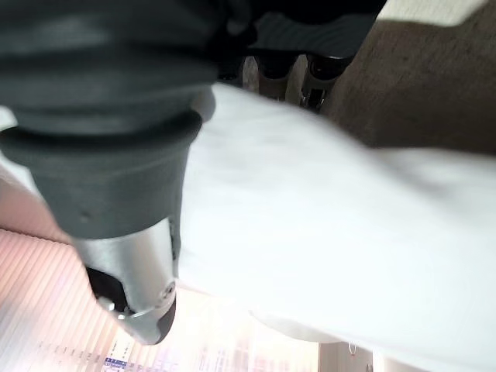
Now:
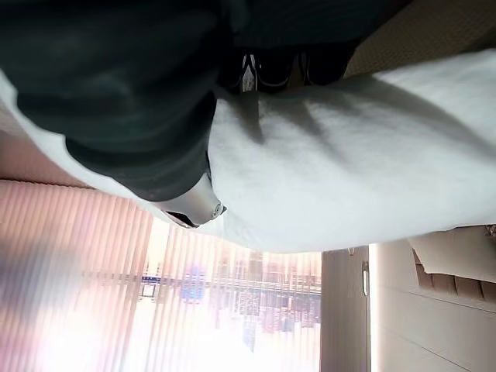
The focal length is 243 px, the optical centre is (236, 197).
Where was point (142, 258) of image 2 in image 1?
[110, 335]
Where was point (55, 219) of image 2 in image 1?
[28, 275]
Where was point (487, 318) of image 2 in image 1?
out of view
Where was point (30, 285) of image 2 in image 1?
out of view
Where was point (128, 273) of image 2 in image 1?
[91, 351]
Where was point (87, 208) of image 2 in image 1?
[65, 266]
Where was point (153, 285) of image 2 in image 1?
[116, 370]
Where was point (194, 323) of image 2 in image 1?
out of view
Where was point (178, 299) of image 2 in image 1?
out of view
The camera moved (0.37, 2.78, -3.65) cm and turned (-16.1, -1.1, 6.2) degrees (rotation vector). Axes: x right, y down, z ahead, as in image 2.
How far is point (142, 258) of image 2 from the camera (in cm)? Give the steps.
Match in image 1: (110, 335)
Lens distortion: small
Without the rotation = (110, 335) rotated by (16.1, 1.1, -6.2) degrees = (140, 265)
Parallax in y = 265 − 258 = 7 px, too small to triangulate
Depth ≈ 173.1 cm
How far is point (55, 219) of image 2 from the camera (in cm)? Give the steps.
Match in image 1: (28, 275)
Lens distortion: small
Without the rotation = (28, 275) rotated by (16.1, 1.1, -6.2) degrees = (53, 224)
Parallax in y = 224 − 219 = 5 px, too small to triangulate
Depth ≈ 175.0 cm
